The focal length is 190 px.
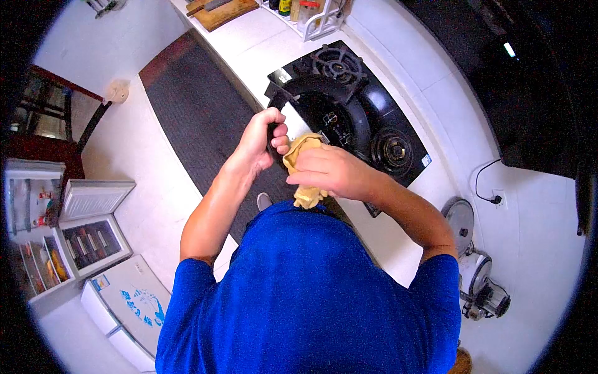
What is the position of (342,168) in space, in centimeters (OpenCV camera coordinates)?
(6.5, -2.6, 27.6)

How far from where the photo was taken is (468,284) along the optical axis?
2.101 ft

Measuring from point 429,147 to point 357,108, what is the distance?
434 mm

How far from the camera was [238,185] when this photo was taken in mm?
315

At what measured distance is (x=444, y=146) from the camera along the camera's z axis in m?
0.702

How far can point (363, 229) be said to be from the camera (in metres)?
0.757

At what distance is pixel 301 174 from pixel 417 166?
2.365 feet

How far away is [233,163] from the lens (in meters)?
0.294

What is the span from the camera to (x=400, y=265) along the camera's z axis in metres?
0.755

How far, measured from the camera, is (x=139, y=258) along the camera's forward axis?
4.590 ft

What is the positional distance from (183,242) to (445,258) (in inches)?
19.89

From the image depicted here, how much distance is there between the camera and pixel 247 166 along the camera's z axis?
30.5 cm

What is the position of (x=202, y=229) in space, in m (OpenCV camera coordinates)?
(-0.172, 0.076, 0.309)

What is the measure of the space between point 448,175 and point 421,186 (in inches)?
8.44

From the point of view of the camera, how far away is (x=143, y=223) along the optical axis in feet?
4.862

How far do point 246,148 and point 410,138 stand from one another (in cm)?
76.5

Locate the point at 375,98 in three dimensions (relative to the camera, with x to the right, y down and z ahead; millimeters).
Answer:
(336, -384, 718)
